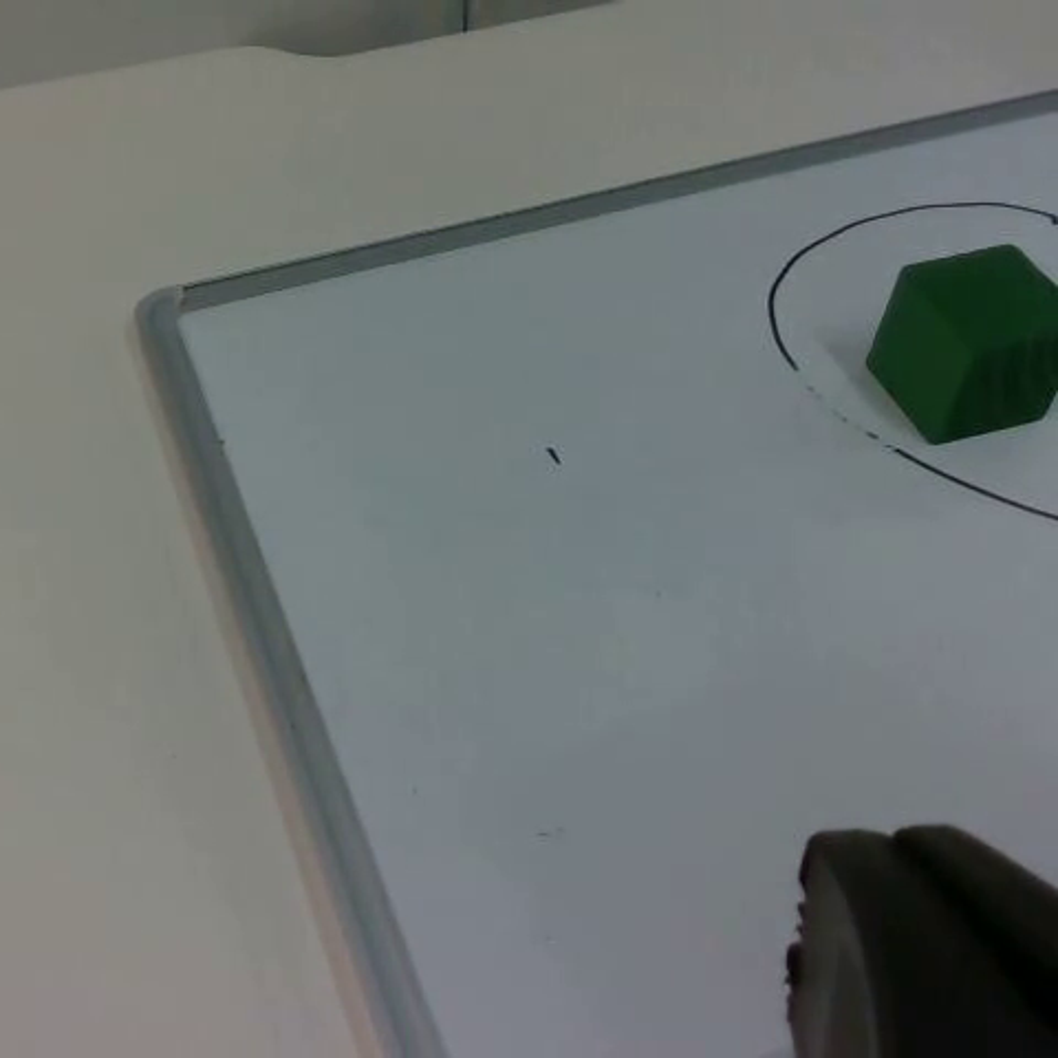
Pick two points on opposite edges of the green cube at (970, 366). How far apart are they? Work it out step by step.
Physical span ~ 6.7 cm
Edges: (948, 258), (984, 433)
Span in pixels = sqrt((984 - 948)**2 + (433 - 258)**2) = 179 px
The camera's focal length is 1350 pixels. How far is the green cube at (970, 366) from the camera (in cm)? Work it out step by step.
Distance = focal length * physical span / span in pixels = 1350 * 6.7 / 179 = 50.5 cm
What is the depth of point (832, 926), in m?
0.109
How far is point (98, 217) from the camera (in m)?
0.635
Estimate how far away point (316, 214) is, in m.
0.634
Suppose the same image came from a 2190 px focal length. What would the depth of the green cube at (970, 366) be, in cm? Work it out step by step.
Distance = focal length * physical span / span in pixels = 2190 * 6.7 / 179 = 82.0 cm
